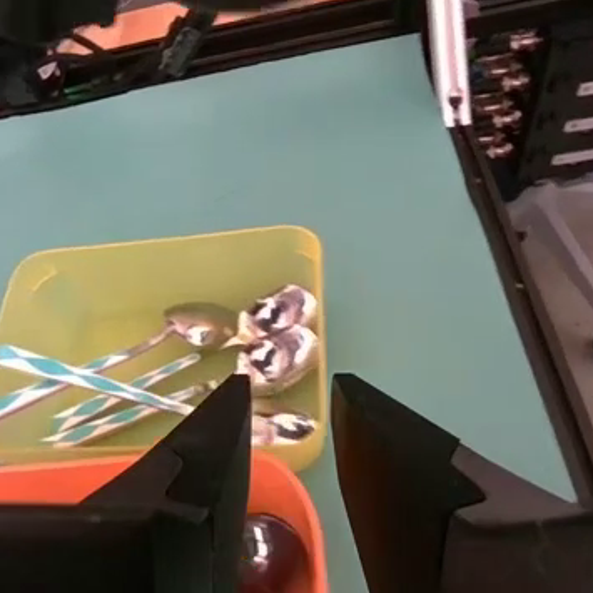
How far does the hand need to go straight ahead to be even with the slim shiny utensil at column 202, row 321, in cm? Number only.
20.6
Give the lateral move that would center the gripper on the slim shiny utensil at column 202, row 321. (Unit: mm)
left: 32
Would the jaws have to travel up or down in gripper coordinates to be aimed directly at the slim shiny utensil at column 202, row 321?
down
